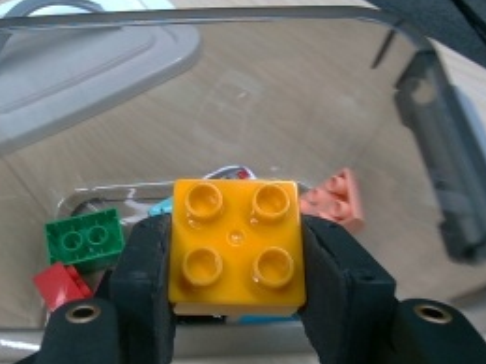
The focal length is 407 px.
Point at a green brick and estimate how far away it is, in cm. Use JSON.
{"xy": [81, 239], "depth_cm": 25.9}
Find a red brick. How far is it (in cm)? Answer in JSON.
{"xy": [62, 282], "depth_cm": 23.6}
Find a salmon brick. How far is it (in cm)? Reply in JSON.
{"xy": [337, 202], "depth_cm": 23.2}
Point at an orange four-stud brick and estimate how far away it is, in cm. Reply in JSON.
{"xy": [236, 241], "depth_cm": 10.0}
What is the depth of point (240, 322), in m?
0.13
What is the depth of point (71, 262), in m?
0.25
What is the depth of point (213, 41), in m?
0.21
